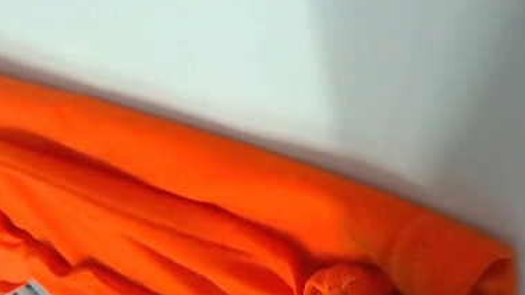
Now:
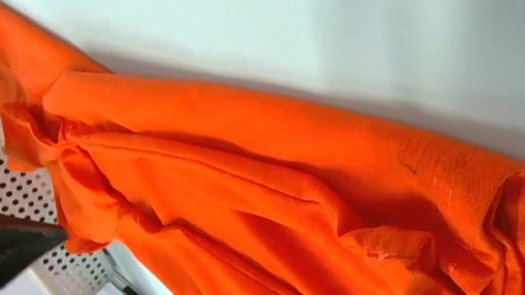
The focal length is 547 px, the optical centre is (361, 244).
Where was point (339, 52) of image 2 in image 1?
[219, 89]
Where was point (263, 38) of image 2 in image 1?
[136, 72]
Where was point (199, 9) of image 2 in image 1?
[60, 39]
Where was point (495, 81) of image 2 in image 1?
[397, 124]
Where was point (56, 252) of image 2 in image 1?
out of view
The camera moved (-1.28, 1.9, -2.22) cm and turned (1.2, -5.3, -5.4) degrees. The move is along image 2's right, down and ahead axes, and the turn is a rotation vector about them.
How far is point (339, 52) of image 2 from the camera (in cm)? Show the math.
Match in image 1: (219, 89)
Lens distortion: small
Corrected for the turn = (219, 89) rotated by (-1.2, 5.3, 5.4) degrees = (287, 94)
Parallax in x = 287 - 339 = -52 px
Pixels from centre = 287 - 361 = -74 px
Depth = (focal length * move right - pixels from centre * move ahead) / parallax = (547 * (-1.28) - (-74) * (-2.22)) / (-52) = (-700.16 - 164.28) / (-52) = -864.44 / (-52) = 16.6 cm
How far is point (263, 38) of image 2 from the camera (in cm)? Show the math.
Match in image 1: (136, 72)
Lens distortion: small
Corrected for the turn = (136, 72) rotated by (-1.2, 5.3, 5.4) degrees = (210, 72)
Parallax in x = 210 - 263 = -53 px
Pixels from centre = 210 - 361 = -151 px
Depth = (focal length * move right - pixels from centre * move ahead) / parallax = (547 * (-1.28) - (-151) * (-2.22)) / (-53) = (-700.16 - 335.22) / (-53) = -1035.38 / (-53) = 19.5 cm
